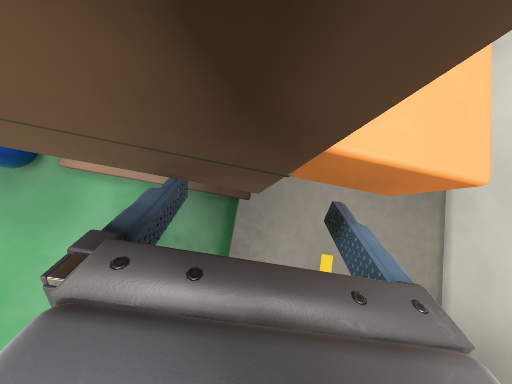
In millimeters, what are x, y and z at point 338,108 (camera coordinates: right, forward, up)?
(11, 27, 12)

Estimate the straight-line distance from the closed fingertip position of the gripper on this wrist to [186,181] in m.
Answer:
0.06

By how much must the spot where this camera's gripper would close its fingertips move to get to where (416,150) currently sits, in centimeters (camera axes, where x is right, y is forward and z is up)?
(7.7, -5.5, 2.6)

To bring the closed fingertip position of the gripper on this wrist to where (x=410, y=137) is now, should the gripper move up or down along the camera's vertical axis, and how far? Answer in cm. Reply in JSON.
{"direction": "up", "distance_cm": 3.3}

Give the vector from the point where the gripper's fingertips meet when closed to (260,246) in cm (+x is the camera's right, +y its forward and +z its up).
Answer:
(1.8, 76.3, -25.1)

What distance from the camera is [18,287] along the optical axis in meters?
0.17

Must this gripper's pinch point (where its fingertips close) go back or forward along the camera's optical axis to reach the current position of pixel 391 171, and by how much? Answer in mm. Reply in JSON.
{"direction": "back", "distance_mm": 47}

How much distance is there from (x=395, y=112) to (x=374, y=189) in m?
0.07

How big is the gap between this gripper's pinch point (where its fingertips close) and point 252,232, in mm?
787

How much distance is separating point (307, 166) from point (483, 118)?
0.10 meters

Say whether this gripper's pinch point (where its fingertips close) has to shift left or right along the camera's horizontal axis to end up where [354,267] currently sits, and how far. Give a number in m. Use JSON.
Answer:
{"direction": "right", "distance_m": 0.053}

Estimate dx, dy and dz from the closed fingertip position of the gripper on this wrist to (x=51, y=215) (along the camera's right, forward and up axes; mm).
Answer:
(-192, 27, -17)

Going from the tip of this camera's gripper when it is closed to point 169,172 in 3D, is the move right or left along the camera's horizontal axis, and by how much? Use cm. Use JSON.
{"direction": "left", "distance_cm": 5.1}

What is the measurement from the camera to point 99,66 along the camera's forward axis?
27 millimetres

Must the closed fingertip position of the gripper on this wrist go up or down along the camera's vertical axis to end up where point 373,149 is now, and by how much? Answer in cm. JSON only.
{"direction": "up", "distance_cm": 2.6}

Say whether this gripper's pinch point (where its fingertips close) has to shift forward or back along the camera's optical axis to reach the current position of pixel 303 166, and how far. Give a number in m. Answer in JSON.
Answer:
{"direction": "back", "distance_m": 0.030}

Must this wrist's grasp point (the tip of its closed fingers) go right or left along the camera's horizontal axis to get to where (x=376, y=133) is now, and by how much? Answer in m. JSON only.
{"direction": "right", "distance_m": 0.056}

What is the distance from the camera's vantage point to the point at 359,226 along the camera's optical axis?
0.12m

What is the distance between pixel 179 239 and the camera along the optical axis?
0.634 ft

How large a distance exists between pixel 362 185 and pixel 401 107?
60 millimetres
